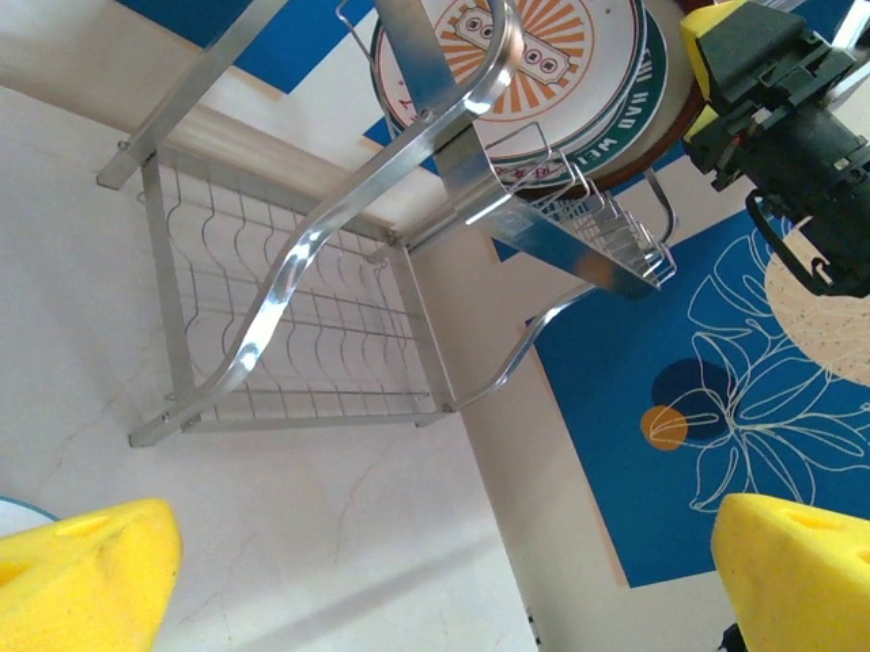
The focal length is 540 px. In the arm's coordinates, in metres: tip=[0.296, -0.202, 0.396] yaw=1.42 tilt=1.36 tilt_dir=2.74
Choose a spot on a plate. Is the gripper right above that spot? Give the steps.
Plate: pixel (585, 44)
Going straight down, the gripper lands: left of the image
Offset right in the image ≈ 0.079 m
Offset up in the image ≈ 0.337 m
Image right, in the arm's axes = (cos(yaw), sin(yaw)) = (cos(1.42), sin(1.42)) = (0.150, 0.989)
Image up, in the arm's axes = (-sin(yaw), cos(yaw)) = (-0.989, 0.150)
Move = offset right × image right + offset up × image up = 0.079 × (0.150, 0.989) + 0.337 × (-0.989, 0.150) = (-0.321, 0.129) m
Target = tip + move = (0.296, -0.202) + (-0.321, 0.129) = (-0.025, -0.073) m
Distance to move = √((-0.321)² + 0.129²) = 0.346 m
Lined up (within 0.02 m)? 0.346 ≥ 0.02, so no
